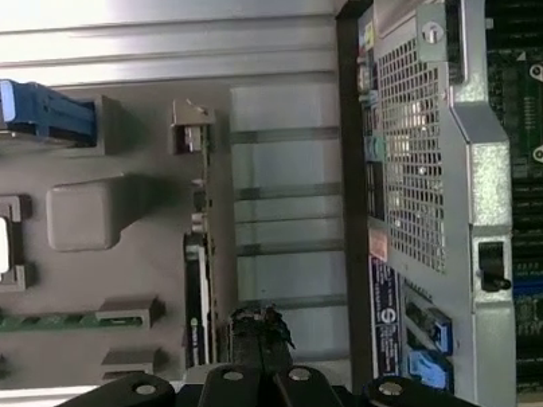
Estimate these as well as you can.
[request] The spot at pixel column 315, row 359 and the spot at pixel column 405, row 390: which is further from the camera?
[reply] spot at pixel column 315, row 359
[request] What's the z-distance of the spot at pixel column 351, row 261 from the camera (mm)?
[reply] 369
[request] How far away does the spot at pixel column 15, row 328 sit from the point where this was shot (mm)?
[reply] 338
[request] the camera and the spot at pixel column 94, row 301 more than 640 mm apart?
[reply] no
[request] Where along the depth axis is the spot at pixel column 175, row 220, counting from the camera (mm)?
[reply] 367
